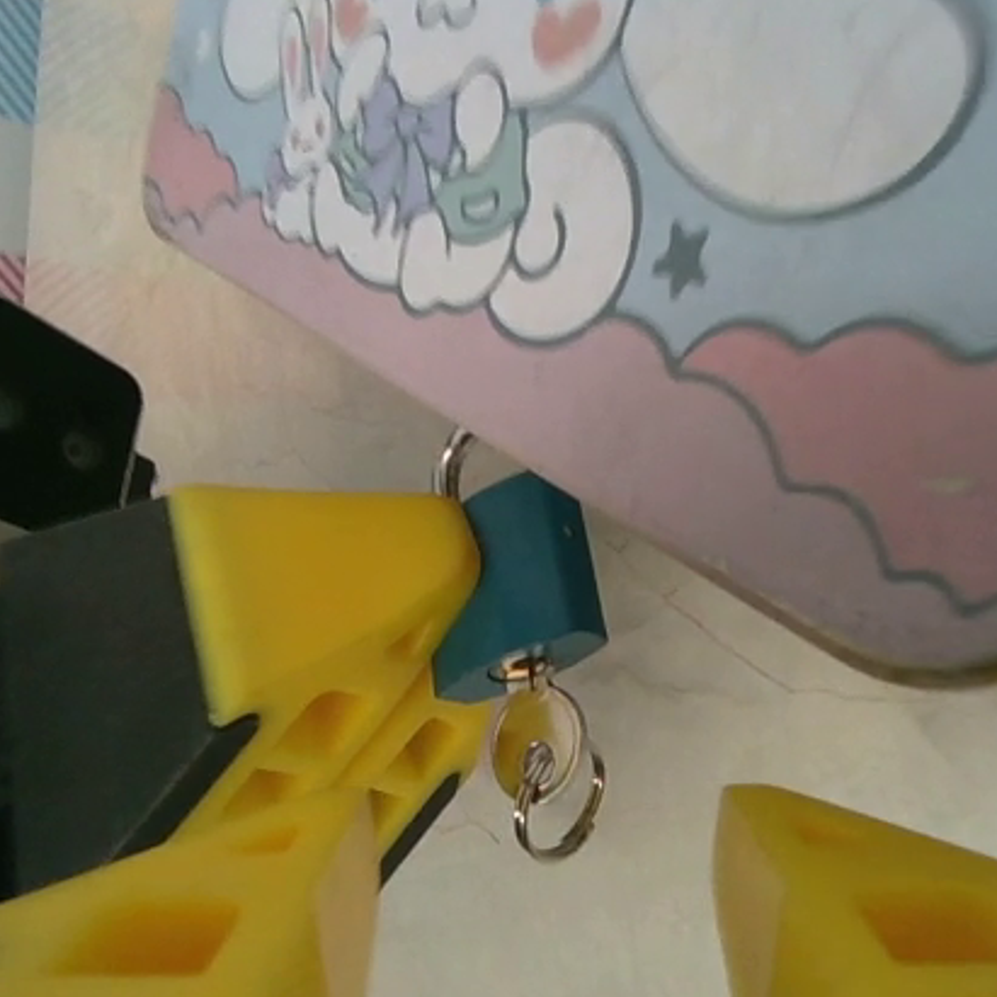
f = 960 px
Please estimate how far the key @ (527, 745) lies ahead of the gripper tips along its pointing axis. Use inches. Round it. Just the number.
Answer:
1
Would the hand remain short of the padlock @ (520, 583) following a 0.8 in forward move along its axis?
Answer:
yes
